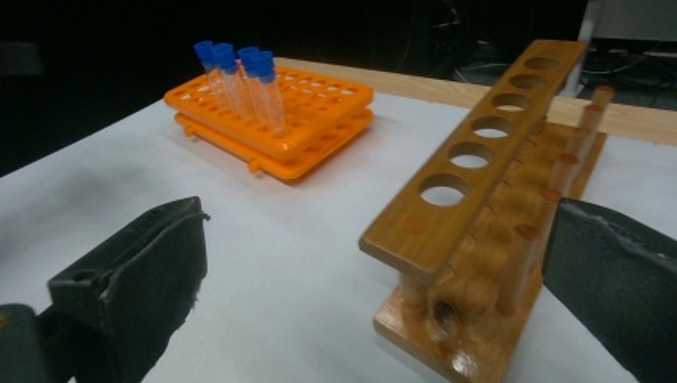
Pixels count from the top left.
Which sits in front relative to the camera, pixel x=350, y=39 or pixel x=355, y=206? Reply in plain English. -> Pretty sure it's pixel x=355, y=206.
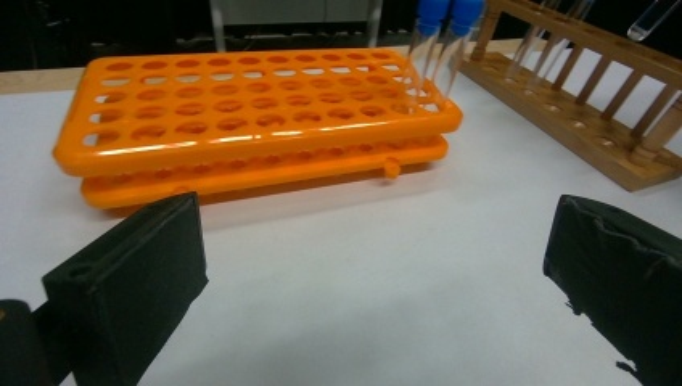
Which sits in front relative to the camera, pixel x=213, y=92 or pixel x=166, y=127? Reply in plain English. -> Pretty sure it's pixel x=166, y=127.
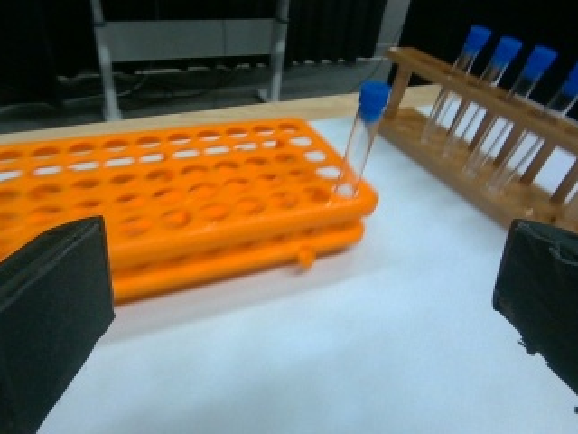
Which sits in front relative to the camera, pixel x=300, y=17 or pixel x=313, y=337? Reply in plain English. -> Pretty sure it's pixel x=313, y=337.
